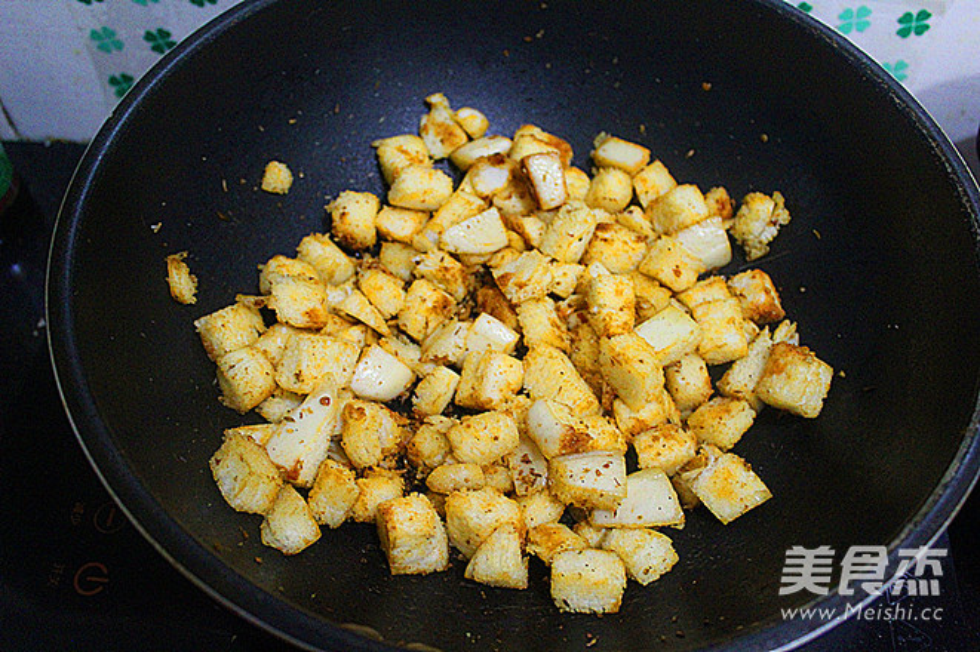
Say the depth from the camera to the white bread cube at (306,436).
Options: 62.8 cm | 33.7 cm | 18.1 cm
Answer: 33.7 cm
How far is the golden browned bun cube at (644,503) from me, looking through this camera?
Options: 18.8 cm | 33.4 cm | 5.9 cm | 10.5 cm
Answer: 33.4 cm
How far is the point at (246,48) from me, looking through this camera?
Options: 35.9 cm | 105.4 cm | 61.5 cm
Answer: 35.9 cm
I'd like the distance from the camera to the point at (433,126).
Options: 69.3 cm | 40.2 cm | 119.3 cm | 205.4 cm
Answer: 40.2 cm
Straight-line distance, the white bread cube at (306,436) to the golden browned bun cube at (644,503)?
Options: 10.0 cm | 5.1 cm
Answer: 10.0 cm
